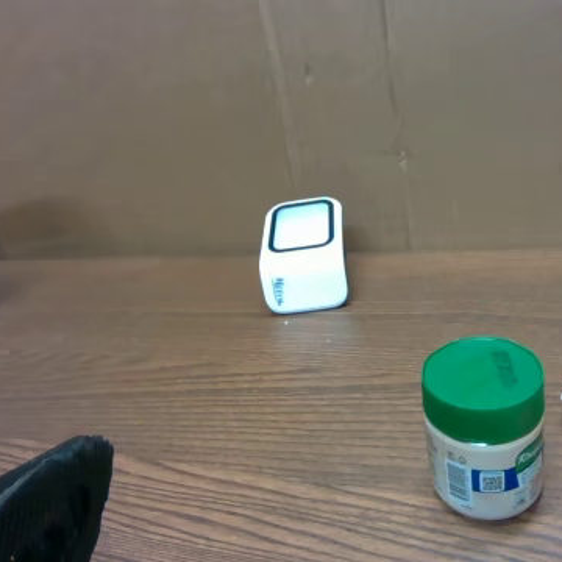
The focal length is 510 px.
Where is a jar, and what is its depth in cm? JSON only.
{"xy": [481, 373], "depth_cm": 27.4}
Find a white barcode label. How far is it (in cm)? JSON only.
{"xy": [458, 475], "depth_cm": 27.3}
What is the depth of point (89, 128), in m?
0.743
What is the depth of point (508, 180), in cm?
58.2
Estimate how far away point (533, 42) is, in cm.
51.2
